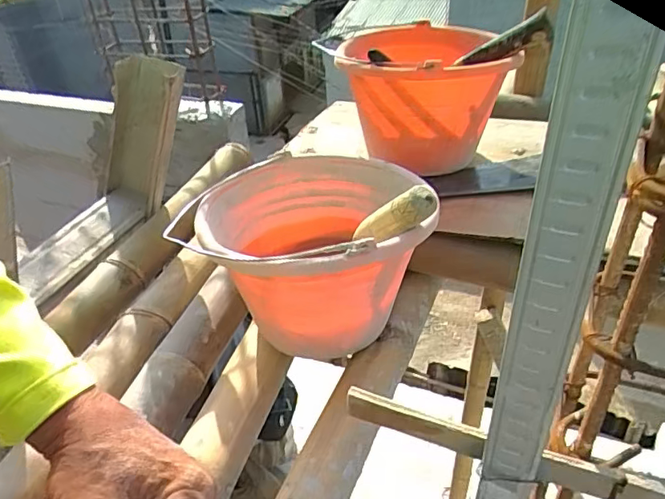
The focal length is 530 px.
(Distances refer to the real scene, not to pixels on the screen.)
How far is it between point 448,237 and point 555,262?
38.9 centimetres

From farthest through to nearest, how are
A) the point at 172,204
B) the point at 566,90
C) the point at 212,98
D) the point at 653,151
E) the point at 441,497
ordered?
1. the point at 441,497
2. the point at 212,98
3. the point at 172,204
4. the point at 653,151
5. the point at 566,90

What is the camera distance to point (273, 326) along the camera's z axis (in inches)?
23.03

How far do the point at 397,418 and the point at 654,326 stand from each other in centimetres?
35.0

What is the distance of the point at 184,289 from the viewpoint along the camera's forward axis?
69.0cm

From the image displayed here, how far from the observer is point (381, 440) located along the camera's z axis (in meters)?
2.33

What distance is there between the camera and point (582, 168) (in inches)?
8.81

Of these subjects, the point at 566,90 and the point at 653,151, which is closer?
the point at 566,90

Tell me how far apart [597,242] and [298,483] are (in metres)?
0.35

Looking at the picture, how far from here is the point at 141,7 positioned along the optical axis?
162.6cm

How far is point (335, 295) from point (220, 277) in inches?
8.81

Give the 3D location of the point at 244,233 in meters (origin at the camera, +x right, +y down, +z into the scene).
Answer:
(-0.107, -0.019, 0.646)

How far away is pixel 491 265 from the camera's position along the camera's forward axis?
0.64 metres

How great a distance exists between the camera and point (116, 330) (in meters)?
0.64

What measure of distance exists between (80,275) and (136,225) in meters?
0.14

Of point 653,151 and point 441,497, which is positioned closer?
point 653,151

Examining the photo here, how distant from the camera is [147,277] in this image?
0.72 meters

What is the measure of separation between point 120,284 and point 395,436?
188.2cm

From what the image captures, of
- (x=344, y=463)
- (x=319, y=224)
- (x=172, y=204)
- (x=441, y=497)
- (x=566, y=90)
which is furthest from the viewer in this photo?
(x=441, y=497)

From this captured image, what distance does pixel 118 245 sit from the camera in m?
0.76

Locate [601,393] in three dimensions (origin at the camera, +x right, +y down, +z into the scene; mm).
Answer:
(171, 92, 338)

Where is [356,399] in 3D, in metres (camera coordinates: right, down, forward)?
(0.019, 0.118, 0.416)

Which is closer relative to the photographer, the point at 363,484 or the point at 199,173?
the point at 199,173
